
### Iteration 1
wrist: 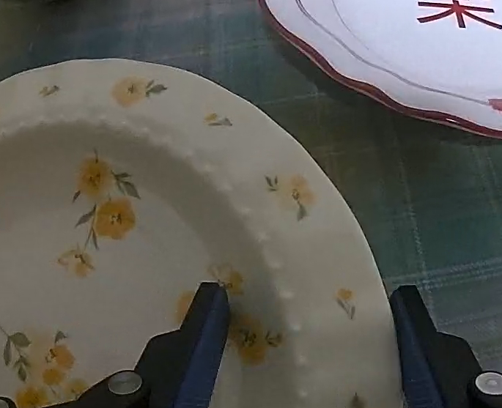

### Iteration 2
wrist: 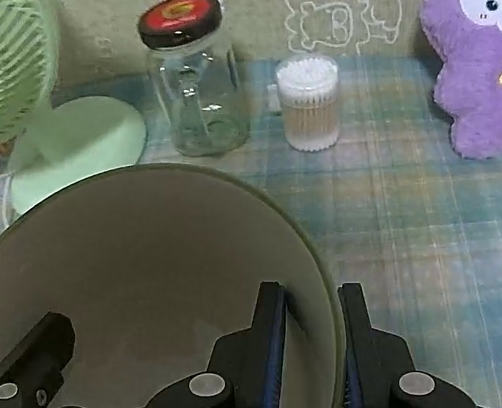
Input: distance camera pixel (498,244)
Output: The z-distance from the camera to pixel (498,244) is 32.3 centimetres.
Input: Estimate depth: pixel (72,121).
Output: From the lens, pixel (72,121) is about 48.2 centimetres away.
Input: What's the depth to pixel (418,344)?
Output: From the viewpoint of this photo, pixel (418,344) is 29.0 centimetres away.
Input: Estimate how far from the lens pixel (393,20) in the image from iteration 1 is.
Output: In camera coordinates, pixel (393,20) in the image from iteration 1 has a depth of 17.4 centimetres.
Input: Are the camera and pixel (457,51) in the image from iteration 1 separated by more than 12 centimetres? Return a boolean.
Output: True
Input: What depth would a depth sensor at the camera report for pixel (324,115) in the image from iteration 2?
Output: Pixel (324,115) in the image from iteration 2 sits 38.9 centimetres from the camera.
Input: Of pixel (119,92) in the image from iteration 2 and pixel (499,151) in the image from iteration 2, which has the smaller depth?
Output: Of pixel (119,92) in the image from iteration 2 and pixel (499,151) in the image from iteration 2, nearest the camera position is pixel (499,151) in the image from iteration 2.
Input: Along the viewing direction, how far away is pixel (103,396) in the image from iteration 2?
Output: The depth of pixel (103,396) in the image from iteration 2 is 15.4 centimetres.
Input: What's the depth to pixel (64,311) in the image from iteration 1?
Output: Along the camera's viewing axis, pixel (64,311) in the image from iteration 1 is 14.3 centimetres out.
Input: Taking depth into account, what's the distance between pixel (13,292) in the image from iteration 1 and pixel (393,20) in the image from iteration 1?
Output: Straight-line distance, pixel (13,292) in the image from iteration 1 to pixel (393,20) in the image from iteration 1: 18.6 centimetres.
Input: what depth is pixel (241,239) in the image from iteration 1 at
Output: From the lens, pixel (241,239) in the image from iteration 1 is about 12.4 centimetres away.
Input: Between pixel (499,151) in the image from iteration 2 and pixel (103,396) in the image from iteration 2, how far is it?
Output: Between pixel (103,396) in the image from iteration 2 and pixel (499,151) in the image from iteration 2, the distance is 37.0 centimetres.
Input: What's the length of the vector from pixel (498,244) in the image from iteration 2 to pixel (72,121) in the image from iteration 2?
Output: Measured in 3D, the distance from pixel (498,244) in the image from iteration 2 to pixel (72,121) in the image from iteration 2 is 45.0 centimetres.
